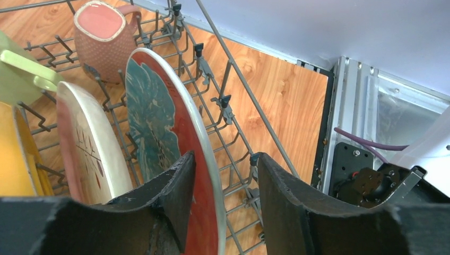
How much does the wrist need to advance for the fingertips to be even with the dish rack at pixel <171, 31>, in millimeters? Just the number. 311
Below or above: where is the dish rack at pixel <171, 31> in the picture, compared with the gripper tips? above
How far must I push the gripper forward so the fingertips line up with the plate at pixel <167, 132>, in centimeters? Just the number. 5.7
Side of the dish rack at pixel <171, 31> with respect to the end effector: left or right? left
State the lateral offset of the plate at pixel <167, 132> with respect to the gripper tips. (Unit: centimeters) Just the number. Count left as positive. 5.8
